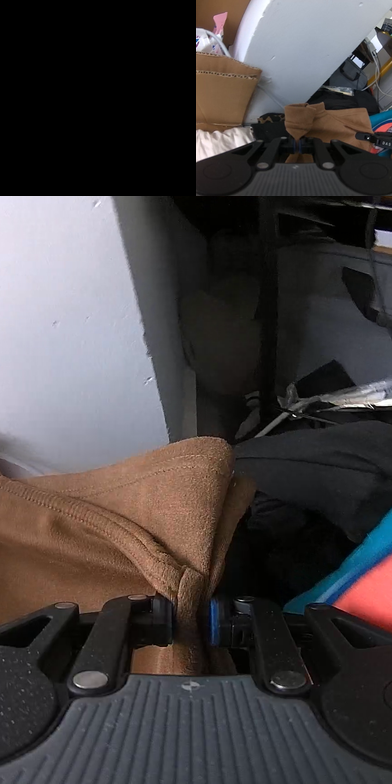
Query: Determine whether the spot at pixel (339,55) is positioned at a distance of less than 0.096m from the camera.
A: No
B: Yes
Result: A: No
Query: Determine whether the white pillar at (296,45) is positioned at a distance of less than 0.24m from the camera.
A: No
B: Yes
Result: B: Yes
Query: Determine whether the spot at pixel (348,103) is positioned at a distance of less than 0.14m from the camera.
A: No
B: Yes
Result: A: No
